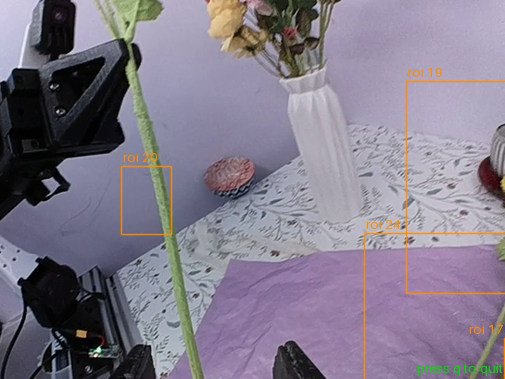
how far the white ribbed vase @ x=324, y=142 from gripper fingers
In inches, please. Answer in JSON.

{"estimate_in": 14.9}

